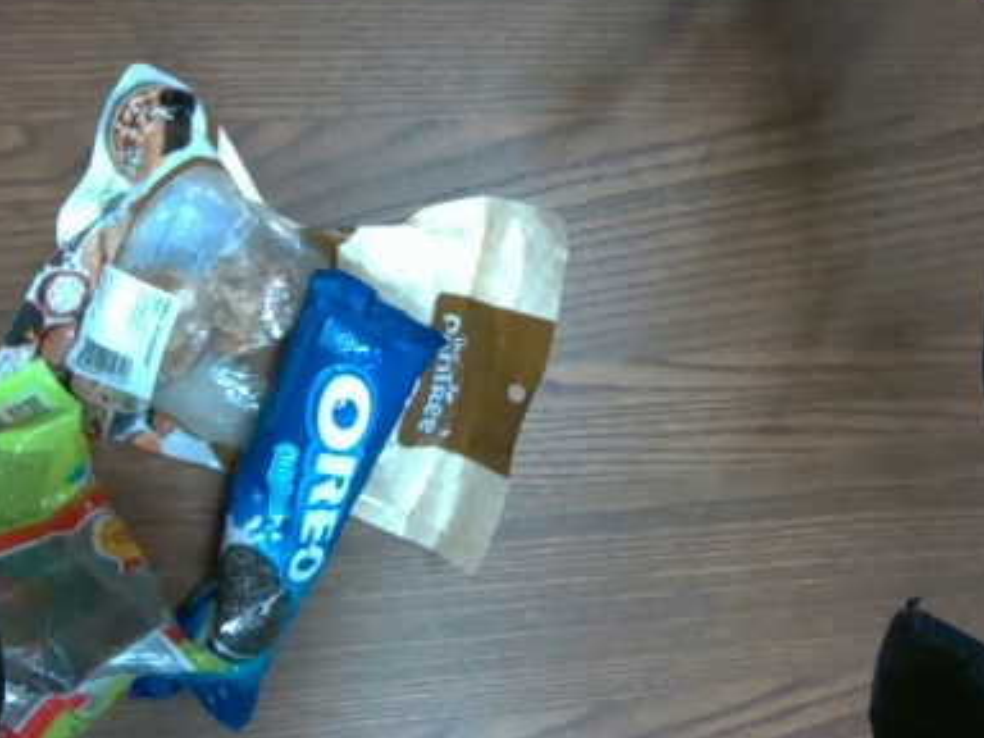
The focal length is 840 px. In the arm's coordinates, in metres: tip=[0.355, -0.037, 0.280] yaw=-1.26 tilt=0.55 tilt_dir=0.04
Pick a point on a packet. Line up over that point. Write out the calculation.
Packet: at (208, 262)
Spot straight below the gripper: (327, 491)
Offset right in the image: about -0.048 m
Offset up in the image: about 0.089 m
Image right, in the arm's axes = (cos(yaw), sin(yaw)) = (cos(-1.26), sin(-1.26)) = (0.306, -0.952)
Image up, in the arm's axes = (-sin(yaw), cos(yaw)) = (0.952, 0.306)
Move = offset right * image right + offset up * image up = -0.048 * (0.306, -0.952) + 0.089 * (0.952, 0.306) = (0.070, 0.073) m
New position = tip + move = (0.355, -0.037) + (0.070, 0.073) = (0.425, 0.036) m
Length of the move = sqrt(0.070^2 + 0.073^2) = 0.101 m
Already lined up (within 0.02 m)? 0.101 >= 0.02, so no
